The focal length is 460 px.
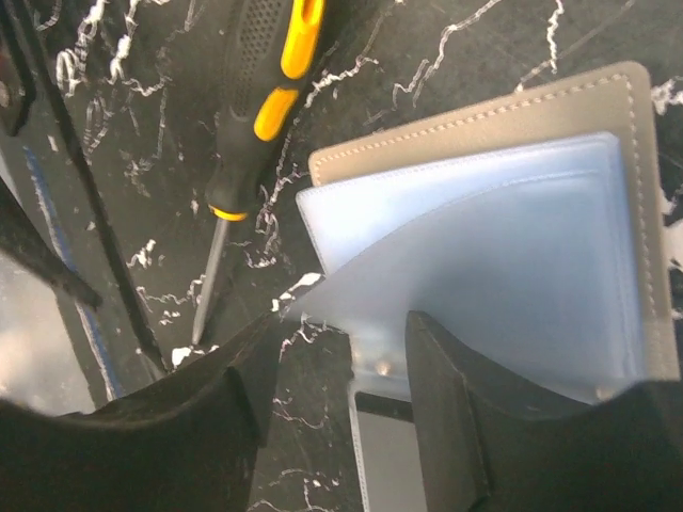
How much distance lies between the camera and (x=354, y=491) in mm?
197

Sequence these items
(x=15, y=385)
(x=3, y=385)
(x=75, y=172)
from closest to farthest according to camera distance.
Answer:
1. (x=75, y=172)
2. (x=15, y=385)
3. (x=3, y=385)

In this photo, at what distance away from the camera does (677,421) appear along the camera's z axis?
3.2 centimetres

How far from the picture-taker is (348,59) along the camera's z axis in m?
0.155

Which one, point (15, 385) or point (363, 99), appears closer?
point (363, 99)

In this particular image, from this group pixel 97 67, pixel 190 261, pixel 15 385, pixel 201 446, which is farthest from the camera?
pixel 15 385

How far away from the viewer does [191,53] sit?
8.27 inches

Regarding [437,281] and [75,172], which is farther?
[75,172]

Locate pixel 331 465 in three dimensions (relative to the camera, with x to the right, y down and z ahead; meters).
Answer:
(-0.004, 0.093, 0.204)

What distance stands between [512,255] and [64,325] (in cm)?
40.5

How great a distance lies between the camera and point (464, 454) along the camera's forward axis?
0.075 metres

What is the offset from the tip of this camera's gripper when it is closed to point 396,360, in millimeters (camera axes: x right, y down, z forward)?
(19, 17, 17)

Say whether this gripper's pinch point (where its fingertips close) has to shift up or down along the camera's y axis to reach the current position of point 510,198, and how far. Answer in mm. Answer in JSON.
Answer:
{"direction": "up", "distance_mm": 36}

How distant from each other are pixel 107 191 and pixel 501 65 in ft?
0.849

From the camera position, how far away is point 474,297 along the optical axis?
14.0cm

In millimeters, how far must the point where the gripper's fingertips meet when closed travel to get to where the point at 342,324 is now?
33

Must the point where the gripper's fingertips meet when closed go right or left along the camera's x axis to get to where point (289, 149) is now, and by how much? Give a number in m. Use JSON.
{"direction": "left", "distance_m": 0.021}

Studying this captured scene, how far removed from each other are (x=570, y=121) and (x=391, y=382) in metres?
0.106

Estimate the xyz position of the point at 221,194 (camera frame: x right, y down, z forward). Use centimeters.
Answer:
(-4.7, -2.4, 18.4)

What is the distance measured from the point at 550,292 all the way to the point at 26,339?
1.834 ft

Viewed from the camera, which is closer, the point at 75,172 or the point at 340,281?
the point at 340,281

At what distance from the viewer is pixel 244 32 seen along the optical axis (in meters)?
0.143

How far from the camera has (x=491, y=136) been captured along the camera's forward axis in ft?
0.420

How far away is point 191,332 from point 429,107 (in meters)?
0.187

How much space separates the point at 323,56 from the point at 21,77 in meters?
0.302

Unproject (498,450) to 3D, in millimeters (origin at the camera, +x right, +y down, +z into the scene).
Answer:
(20, 25, 59)

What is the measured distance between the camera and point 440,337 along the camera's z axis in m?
0.113
